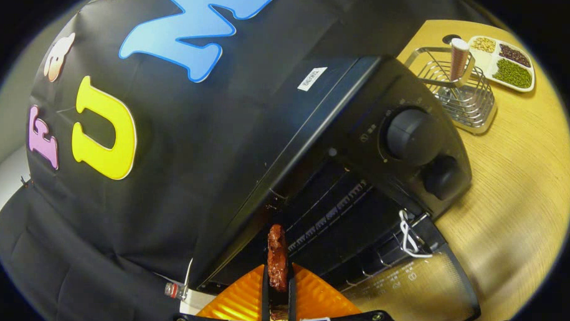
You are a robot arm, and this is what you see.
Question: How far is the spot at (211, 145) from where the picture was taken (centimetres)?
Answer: 47.3 centimetres

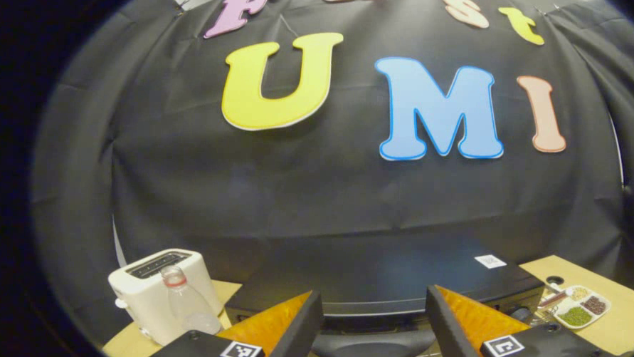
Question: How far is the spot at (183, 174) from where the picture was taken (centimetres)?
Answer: 60.2 centimetres

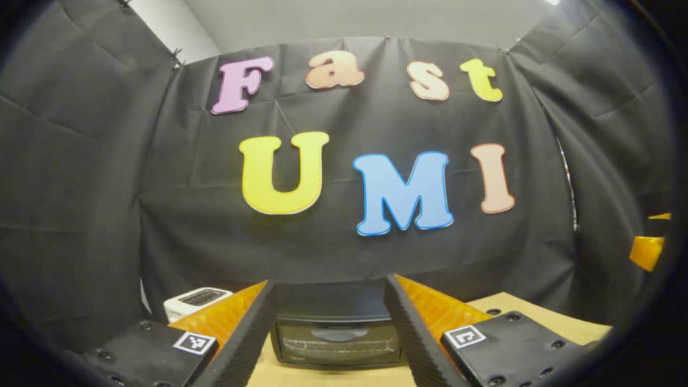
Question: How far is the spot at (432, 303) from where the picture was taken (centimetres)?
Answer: 10.8 centimetres

